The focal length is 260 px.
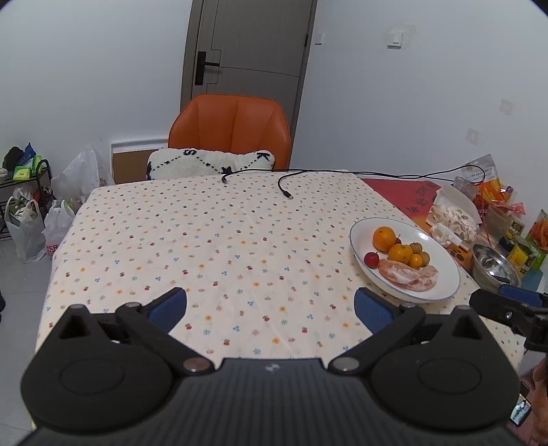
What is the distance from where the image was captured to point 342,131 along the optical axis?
1.425m

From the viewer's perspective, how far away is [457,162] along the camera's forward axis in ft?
2.631

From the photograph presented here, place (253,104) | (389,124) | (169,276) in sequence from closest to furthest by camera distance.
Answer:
(169,276) → (253,104) → (389,124)

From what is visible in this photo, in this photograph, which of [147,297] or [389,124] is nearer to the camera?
[147,297]

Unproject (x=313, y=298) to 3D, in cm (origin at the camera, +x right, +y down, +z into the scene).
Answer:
(5.3, 9.0, 31.9)

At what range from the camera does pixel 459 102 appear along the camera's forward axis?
0.722m

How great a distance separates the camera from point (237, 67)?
1.476 metres

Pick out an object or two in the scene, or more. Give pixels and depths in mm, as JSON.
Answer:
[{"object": "white plate", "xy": [441, 284], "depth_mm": 343}, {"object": "orange chair", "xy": [229, 130], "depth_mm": 973}]

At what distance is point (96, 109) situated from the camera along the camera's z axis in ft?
4.054

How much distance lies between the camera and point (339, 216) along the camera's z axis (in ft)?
1.686

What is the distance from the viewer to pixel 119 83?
1219mm

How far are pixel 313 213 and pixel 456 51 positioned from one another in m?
0.988

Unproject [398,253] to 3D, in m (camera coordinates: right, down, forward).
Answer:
(0.202, 0.038, 0.374)

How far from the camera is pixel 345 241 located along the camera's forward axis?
440 millimetres

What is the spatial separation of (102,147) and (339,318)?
5.870 ft

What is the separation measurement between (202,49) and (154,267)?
1.594 meters

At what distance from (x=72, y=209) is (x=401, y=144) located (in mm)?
1831

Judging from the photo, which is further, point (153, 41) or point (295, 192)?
point (153, 41)
